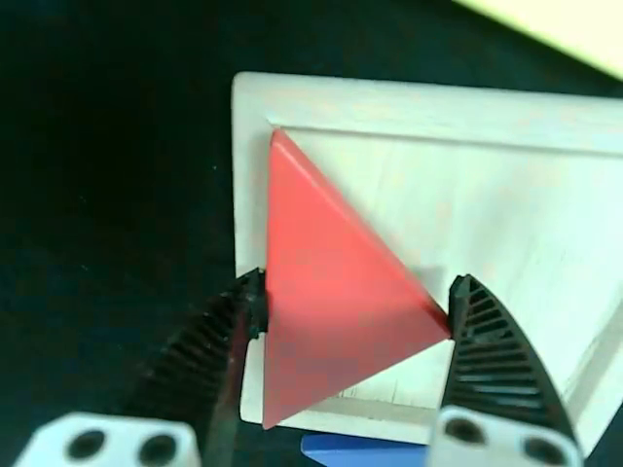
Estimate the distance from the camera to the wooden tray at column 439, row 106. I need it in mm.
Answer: 108 millimeters
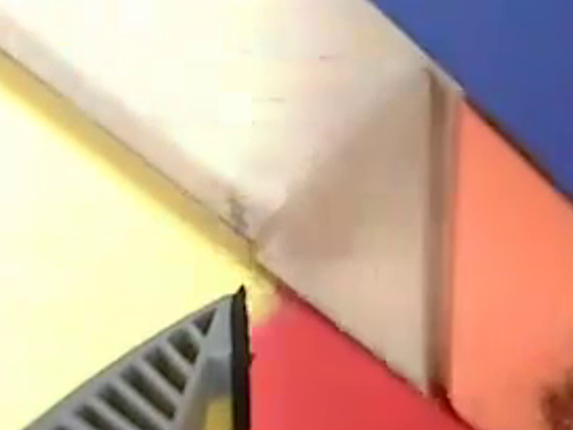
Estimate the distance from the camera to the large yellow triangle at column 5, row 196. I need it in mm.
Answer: 128 millimeters
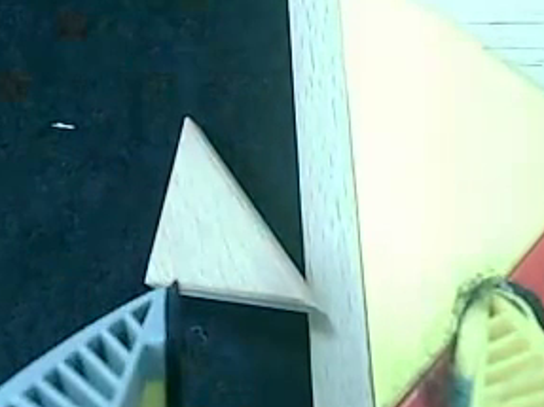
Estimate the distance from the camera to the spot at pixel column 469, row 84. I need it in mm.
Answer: 170 millimeters
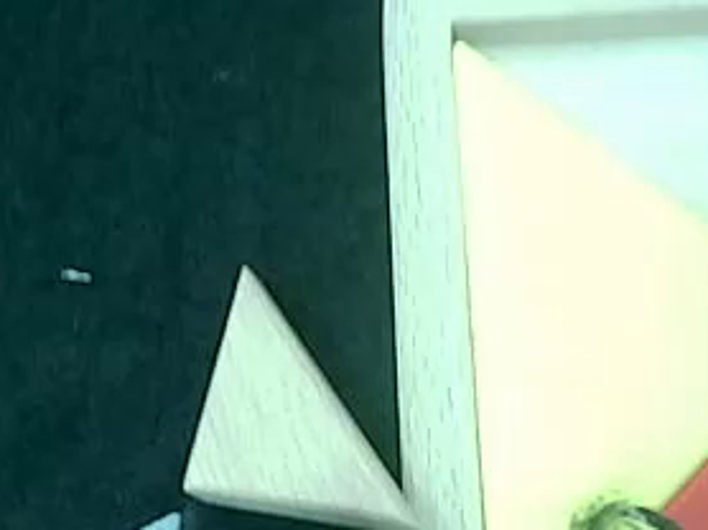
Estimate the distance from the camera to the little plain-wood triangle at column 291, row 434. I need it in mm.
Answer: 155 millimeters
